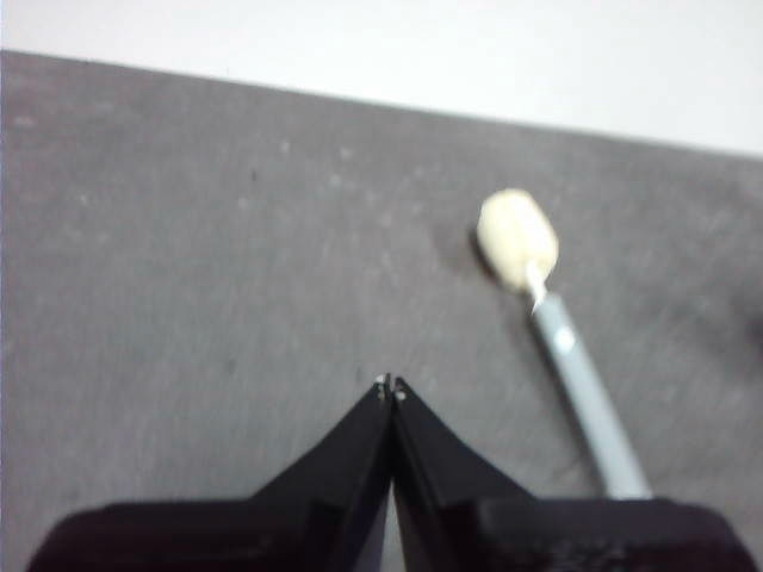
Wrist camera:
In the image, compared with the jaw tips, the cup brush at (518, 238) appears higher.
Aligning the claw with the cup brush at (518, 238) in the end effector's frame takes 3.7 inches right and 1.4 inches down.
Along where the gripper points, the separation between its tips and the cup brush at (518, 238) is 10.9 inches.
